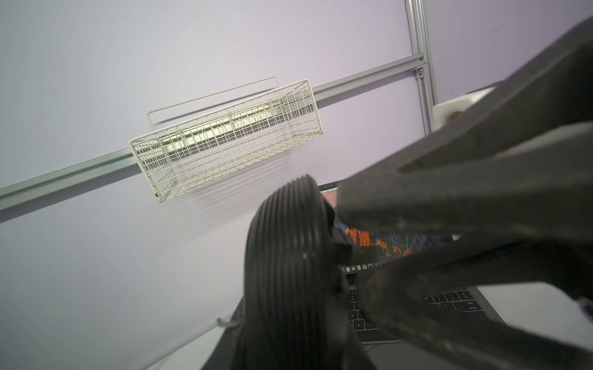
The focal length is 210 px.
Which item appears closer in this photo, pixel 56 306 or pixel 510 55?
pixel 56 306

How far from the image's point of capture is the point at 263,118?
1.479ft

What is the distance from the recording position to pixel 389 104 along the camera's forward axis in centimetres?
58.1

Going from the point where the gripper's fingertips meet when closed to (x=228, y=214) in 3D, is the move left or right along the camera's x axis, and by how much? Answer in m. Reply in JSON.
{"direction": "left", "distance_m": 0.146}

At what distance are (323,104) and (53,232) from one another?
594 millimetres

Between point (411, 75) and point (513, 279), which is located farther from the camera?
point (411, 75)

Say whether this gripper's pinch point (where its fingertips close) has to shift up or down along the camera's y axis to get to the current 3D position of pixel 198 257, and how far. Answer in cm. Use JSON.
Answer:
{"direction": "down", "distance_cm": 10.9}

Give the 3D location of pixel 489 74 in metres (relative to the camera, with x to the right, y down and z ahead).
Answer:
(0.450, -0.229, 0.472)

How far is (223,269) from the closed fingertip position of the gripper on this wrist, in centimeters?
45.0

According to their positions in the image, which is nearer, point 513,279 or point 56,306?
point 513,279

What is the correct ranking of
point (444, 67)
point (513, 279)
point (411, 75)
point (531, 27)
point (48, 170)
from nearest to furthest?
point (513, 279) → point (48, 170) → point (531, 27) → point (444, 67) → point (411, 75)

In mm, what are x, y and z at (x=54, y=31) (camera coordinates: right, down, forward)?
(-385, -230, 337)

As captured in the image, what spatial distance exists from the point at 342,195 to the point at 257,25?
1.640 ft

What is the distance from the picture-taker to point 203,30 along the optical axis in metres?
0.403

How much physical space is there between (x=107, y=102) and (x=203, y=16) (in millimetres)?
230

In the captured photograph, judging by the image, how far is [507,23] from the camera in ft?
1.376

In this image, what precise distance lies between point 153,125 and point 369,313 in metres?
0.452

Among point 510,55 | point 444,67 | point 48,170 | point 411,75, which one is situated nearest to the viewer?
point 48,170

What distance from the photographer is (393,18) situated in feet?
1.783

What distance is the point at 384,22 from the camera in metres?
0.537

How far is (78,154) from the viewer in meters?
0.366

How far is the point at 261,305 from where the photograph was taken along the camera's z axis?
47 mm

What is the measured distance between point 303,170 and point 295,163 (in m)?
0.025

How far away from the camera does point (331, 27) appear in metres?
0.489

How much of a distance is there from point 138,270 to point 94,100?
0.315 m

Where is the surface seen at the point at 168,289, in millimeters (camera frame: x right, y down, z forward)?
(-269, 220, 456)

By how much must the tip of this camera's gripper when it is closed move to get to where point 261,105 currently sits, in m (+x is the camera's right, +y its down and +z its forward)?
(-0.065, -0.201, 0.343)
